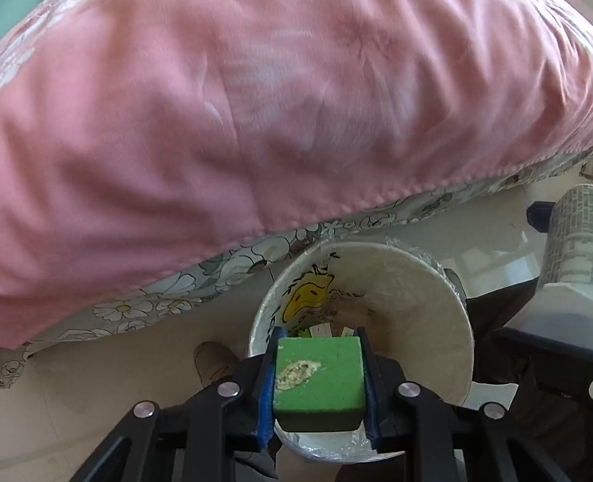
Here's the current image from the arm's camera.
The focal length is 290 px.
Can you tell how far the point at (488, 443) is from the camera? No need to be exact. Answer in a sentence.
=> The distance between the lens and the point at (488, 443) is 4 cm.
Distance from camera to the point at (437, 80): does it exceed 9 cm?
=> Yep
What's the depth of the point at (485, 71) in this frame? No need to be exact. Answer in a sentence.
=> The z-distance from the camera to the point at (485, 71) is 12 cm.
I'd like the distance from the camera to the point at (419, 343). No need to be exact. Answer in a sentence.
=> The z-distance from the camera to the point at (419, 343) is 36 cm.
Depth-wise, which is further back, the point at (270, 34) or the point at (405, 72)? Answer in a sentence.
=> Comparing how far the point at (270, 34) and the point at (405, 72) are from the camera, the farther is the point at (405, 72).
